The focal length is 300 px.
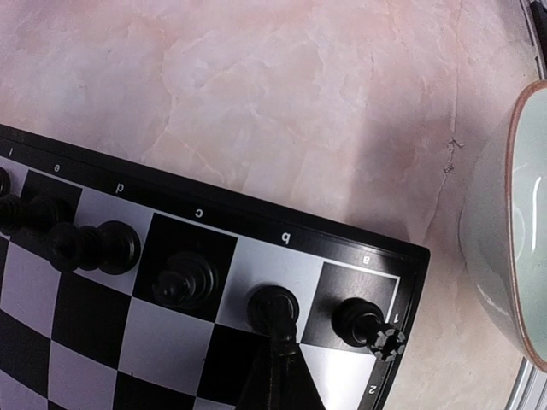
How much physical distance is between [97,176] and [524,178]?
0.596 ft

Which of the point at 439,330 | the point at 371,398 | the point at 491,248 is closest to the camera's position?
the point at 491,248

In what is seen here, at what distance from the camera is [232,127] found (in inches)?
4.95

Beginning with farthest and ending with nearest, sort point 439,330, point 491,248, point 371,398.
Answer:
point 439,330
point 371,398
point 491,248

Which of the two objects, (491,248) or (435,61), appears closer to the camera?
(491,248)

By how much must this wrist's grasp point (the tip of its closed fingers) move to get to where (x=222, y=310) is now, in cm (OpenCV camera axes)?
(-1.9, -1.4, 0.6)

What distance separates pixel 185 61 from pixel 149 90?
0.073 feet

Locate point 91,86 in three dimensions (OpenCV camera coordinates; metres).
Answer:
(-0.090, -0.058, 0.121)

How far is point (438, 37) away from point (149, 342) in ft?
0.716

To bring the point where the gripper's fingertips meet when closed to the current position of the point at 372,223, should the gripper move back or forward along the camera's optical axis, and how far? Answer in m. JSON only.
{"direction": "forward", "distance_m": 0.033}

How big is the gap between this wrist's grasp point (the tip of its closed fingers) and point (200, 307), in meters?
0.031

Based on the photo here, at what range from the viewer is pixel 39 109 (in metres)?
0.116

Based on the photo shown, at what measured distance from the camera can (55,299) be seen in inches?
3.63

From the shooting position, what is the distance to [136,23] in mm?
127

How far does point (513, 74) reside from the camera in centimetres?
15.4

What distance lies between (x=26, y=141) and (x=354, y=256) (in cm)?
14.5

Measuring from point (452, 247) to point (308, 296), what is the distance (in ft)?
0.267

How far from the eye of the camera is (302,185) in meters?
0.126

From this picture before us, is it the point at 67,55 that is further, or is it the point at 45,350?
the point at 67,55

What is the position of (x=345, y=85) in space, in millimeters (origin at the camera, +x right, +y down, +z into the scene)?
(34, -57, 135)

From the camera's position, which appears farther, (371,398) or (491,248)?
(371,398)

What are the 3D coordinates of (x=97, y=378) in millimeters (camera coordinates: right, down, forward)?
(-70, 68, 90)

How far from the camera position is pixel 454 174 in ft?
0.446

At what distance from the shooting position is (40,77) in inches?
4.65

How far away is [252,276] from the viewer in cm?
10.3

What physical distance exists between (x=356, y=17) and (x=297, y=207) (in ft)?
0.371

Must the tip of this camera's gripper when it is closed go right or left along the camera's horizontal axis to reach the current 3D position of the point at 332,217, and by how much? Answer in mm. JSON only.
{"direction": "right", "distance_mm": 23}
